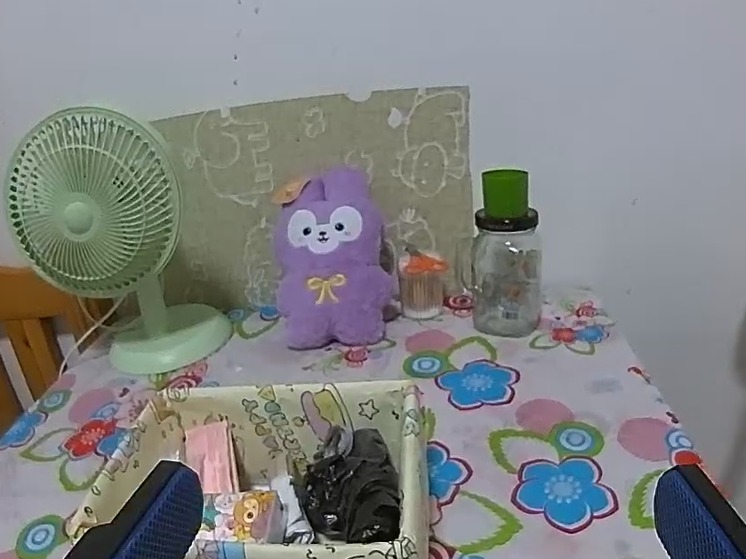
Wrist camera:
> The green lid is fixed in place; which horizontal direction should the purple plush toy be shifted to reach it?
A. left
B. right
B
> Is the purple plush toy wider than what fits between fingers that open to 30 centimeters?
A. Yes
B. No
B
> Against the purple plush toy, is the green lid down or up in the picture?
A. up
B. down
A
